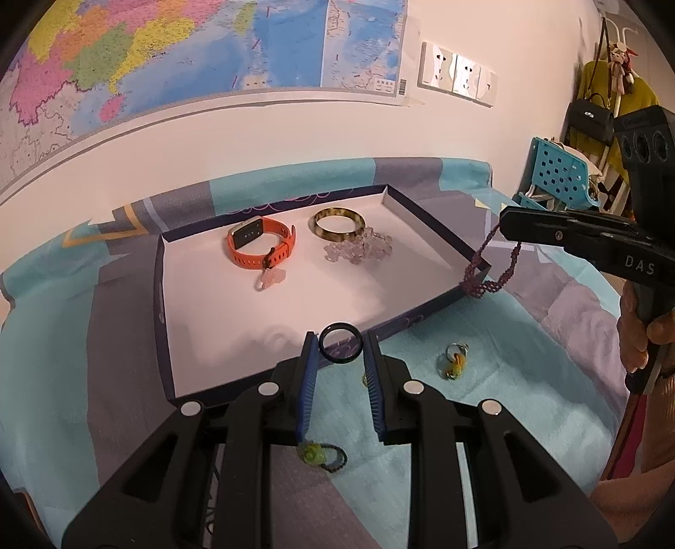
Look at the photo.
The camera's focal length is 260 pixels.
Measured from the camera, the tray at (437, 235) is twenty-nine centimetres away.
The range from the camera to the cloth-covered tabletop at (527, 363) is eighteen centimetres.
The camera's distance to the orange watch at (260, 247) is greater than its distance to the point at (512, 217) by fourteen centimetres.
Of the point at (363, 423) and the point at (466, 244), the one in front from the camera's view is the point at (363, 423).
